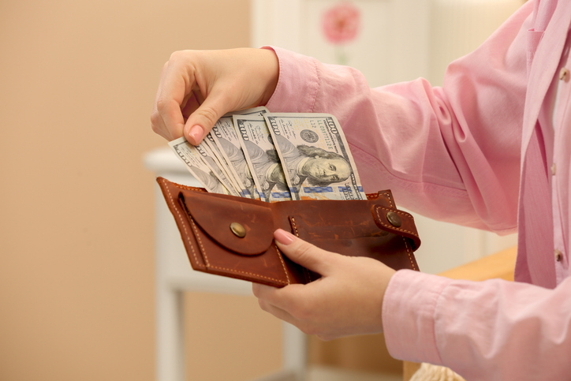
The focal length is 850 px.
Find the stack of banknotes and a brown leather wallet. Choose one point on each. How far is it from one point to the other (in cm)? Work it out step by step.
Stack of banknotes: pixel (274, 158), depth ≈ 71.6 cm
Brown leather wallet: pixel (313, 222), depth ≈ 66.7 cm
Gap across the image ≈ 6.1 cm
Depth gap = 71.6 − 66.7 = 4.9 cm
Straight-line distance = √(gap across the image² + depth gap²) = √(6.1² + 4.9²) = 7.8 cm
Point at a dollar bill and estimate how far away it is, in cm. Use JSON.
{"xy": [315, 156], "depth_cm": 72.9}
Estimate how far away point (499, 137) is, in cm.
77.4
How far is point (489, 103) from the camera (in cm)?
77.0
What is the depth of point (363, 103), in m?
0.750
